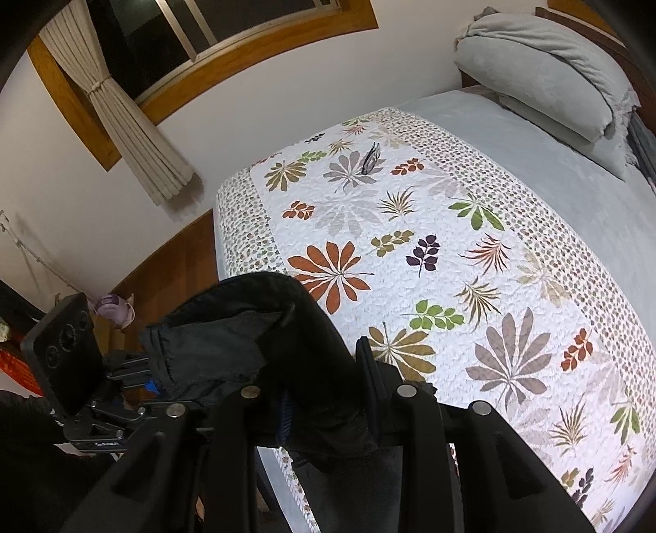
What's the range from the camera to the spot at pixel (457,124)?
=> 0.718 meters
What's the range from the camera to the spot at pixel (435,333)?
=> 0.433 meters
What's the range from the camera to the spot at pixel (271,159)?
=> 0.852 meters
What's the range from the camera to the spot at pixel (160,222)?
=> 1.412 meters
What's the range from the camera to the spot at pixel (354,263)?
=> 0.548 meters
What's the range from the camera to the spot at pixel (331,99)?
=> 1.261 meters
